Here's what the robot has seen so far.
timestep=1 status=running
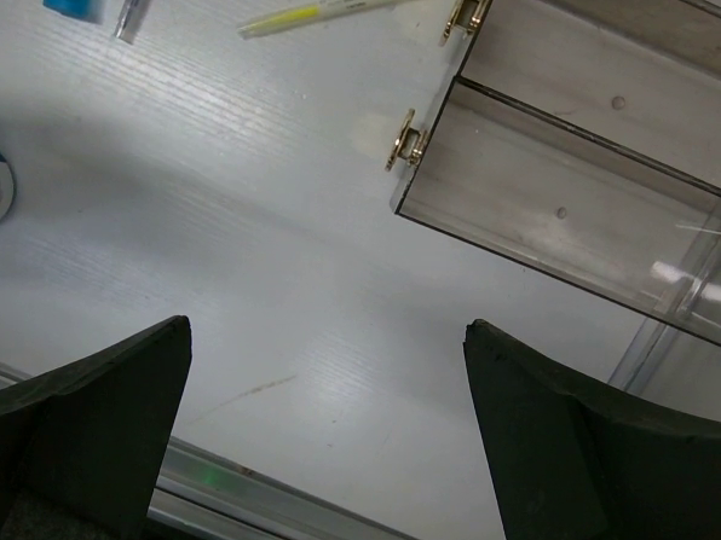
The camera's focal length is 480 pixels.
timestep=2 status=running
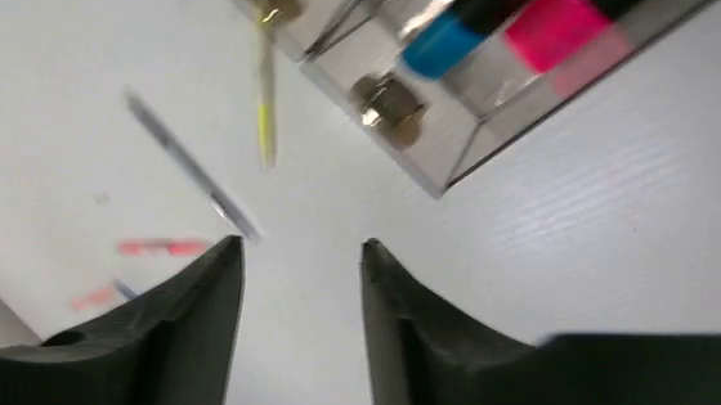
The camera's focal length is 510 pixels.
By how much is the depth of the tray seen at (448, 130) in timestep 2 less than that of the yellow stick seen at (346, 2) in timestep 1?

0.064 m.

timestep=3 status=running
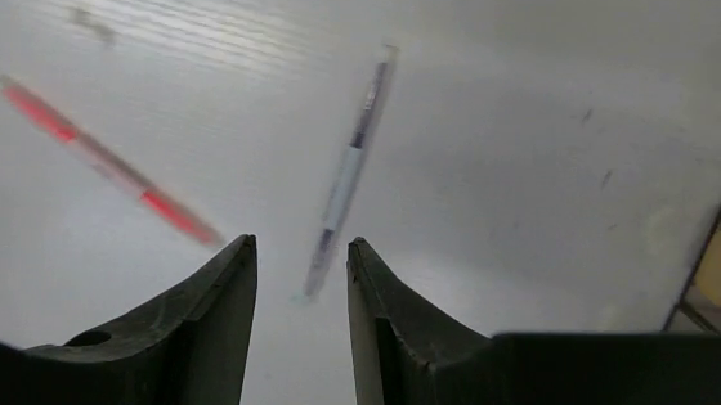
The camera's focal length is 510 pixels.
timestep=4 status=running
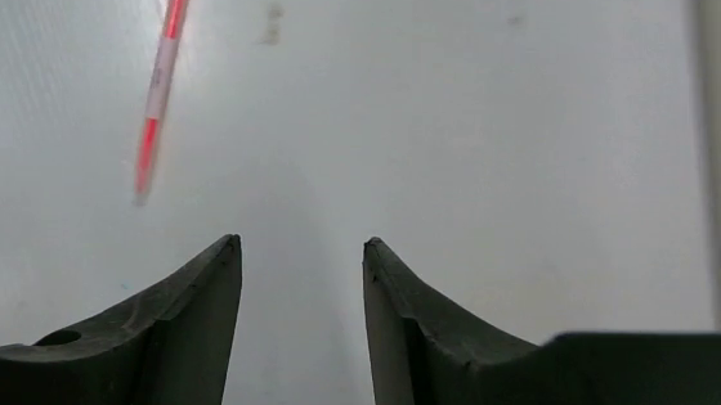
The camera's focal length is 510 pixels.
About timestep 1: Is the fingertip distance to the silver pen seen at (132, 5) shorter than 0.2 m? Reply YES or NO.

NO.

